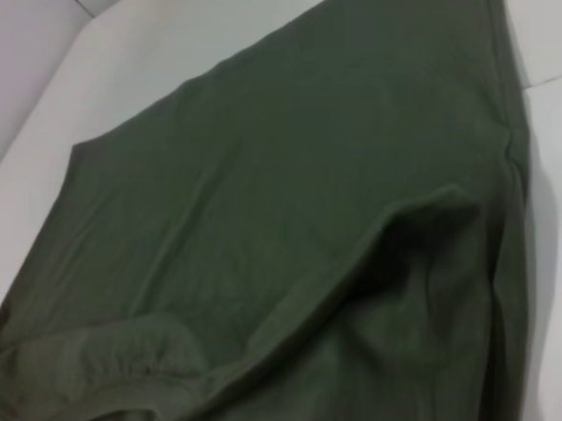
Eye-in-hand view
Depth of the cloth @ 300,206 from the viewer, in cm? Roughly 39.6 centimeters from the viewpoint.
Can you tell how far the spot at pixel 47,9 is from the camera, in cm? 108.0 centimeters.
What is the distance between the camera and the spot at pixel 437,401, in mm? About 251 millimeters.
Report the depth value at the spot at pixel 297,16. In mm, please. About 582 millimeters from the camera.
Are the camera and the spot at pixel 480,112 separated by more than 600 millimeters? No.
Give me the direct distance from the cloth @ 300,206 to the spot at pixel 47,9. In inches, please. About 35.2 inches apart.
